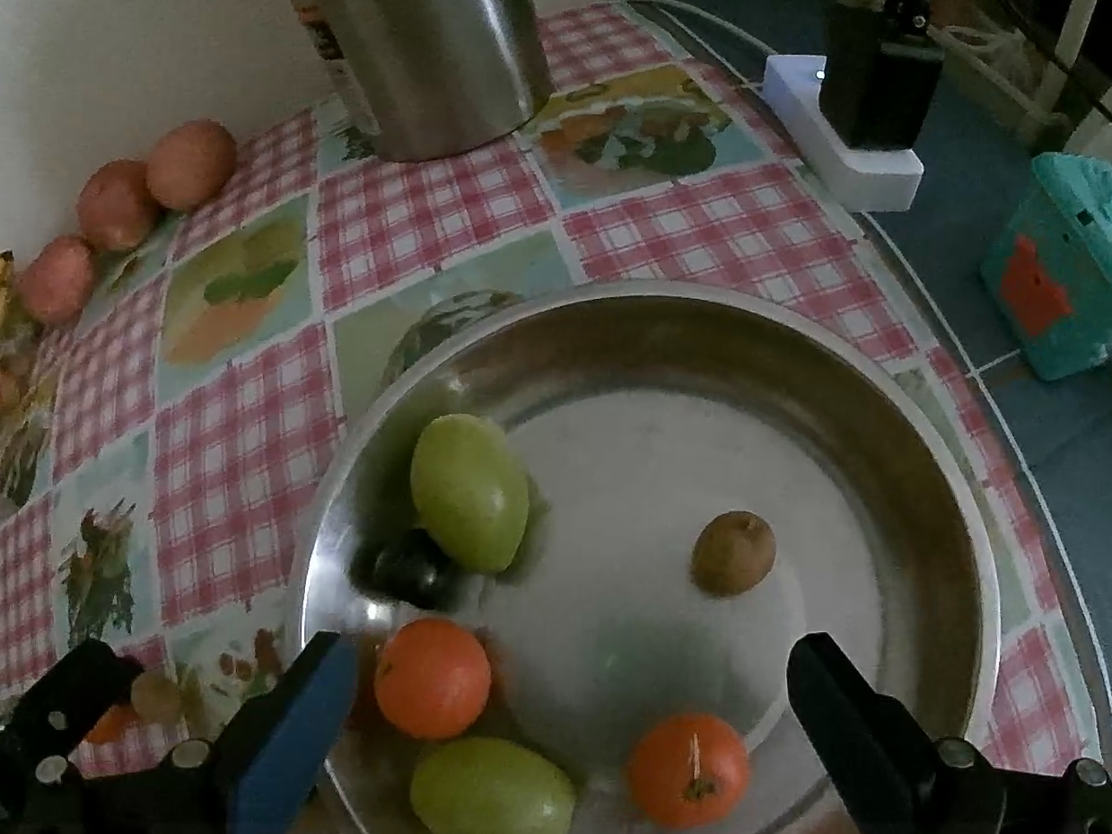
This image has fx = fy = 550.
Q: A point one quarter of the way from the dark plum toward the small brown fruit located at (733, 551) lies on which side of the dark plum, left or right?
A: Right.
Q: If a detector's box slid from the smooth green oval fruit located at (470, 493) onto the small brown fruit located at (733, 551) by mistake, did it slide right or left?
A: Right.
